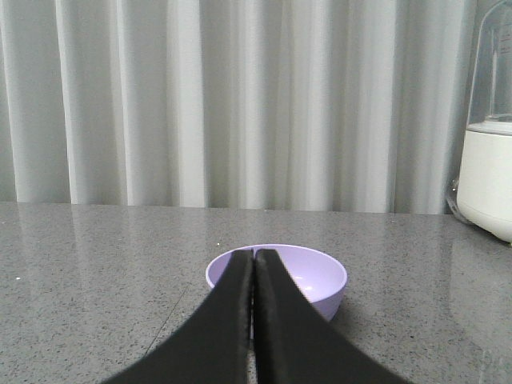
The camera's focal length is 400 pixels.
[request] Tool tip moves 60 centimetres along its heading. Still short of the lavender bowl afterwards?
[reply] No
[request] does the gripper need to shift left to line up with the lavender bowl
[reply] No
